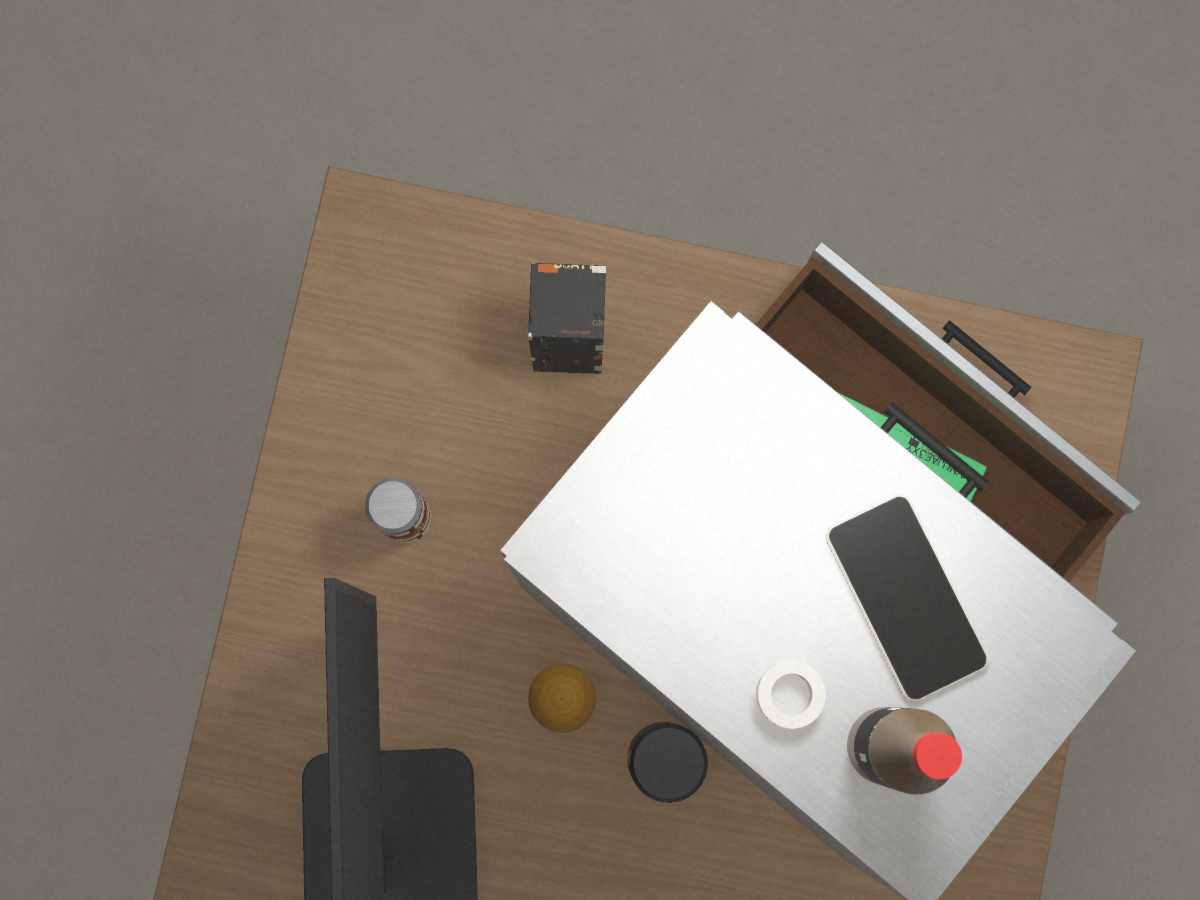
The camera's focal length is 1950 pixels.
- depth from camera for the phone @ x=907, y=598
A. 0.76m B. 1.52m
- B
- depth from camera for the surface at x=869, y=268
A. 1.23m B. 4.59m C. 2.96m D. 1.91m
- C
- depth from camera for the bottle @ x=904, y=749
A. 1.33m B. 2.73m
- A
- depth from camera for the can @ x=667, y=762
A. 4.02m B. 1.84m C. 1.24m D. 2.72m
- B
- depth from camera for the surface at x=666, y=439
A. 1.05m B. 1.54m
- B
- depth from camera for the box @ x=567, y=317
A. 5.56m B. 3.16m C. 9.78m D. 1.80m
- D
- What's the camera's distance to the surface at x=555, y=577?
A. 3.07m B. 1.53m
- B
